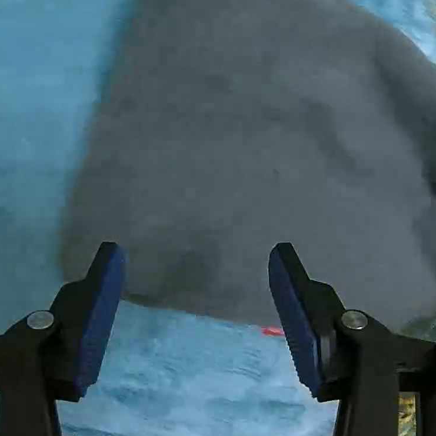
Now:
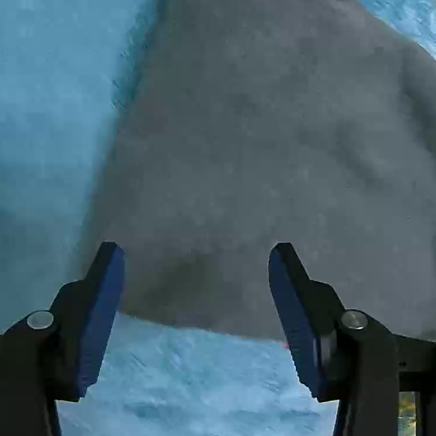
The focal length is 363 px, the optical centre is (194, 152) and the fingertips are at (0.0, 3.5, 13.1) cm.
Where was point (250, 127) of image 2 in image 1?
[227, 112]
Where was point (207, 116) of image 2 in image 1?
[183, 100]
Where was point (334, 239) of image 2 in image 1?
[316, 224]
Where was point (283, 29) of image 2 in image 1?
[257, 15]
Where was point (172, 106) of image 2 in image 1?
[151, 92]
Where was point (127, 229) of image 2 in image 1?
[107, 210]
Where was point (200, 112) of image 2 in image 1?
[176, 96]
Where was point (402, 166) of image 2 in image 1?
[383, 151]
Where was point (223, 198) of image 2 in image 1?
[203, 182]
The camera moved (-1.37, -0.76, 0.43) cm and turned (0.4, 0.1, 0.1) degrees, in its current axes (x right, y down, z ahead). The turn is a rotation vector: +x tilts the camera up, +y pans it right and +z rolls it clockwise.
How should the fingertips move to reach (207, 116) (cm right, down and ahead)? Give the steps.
Same point in image 1: (183, 100)
Lens distortion: small
With the camera's turn undone = (183, 100) rotated by (-0.4, -0.1, -0.1) degrees = (182, 103)
Parallax in x = 182 - 207 = -25 px
Pixels from centre = 182 - 194 = -12 px
Depth = (focal length * move right - pixels from centre * move ahead) / parallax = (363 * (-1.37) - (-12) * 0.43) / (-25) = (-497.31 - (-5.16)) / (-25) = -492.15 / (-25) = 19.7 cm
Right of the camera = (x - centre x) * depth / focal length = (207 - 194) * 19.7 / 363 = 0.7 cm
Down from the camera = (y - centre y) * depth / focal length = (116 - 152) * 19.7 / 363 = -2.0 cm
Offset = (right, down, depth) - fingertips = (0.7, -2.0, 19.7) - (0.0, 3.5, 13.1) = (0.7, -5.5, 6.6) cm
Between the fingers? no
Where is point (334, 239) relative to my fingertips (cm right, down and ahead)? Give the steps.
Same point in image 1: (316, 224)
Lens distortion: too large to triangulate
Depth ~ 20.4 cm
Right of the camera ~ 8.5 cm
Down from the camera ~ 5.3 cm
Offset = (right, down, depth) - fingertips = (8.5, 5.3, 20.4) - (0.0, 3.5, 13.1) = (8.5, 1.8, 7.3) cm
Between the fingers? no
